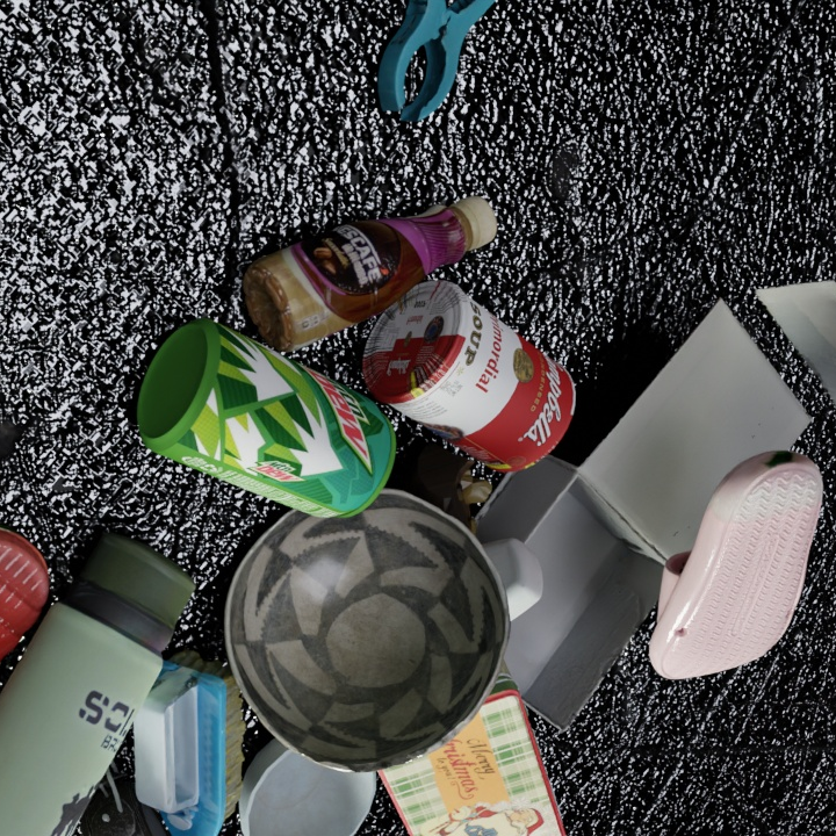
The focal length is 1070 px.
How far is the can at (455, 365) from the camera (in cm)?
70.1
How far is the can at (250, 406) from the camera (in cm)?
64.4
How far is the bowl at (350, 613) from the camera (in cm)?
69.7
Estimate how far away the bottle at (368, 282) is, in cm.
66.0
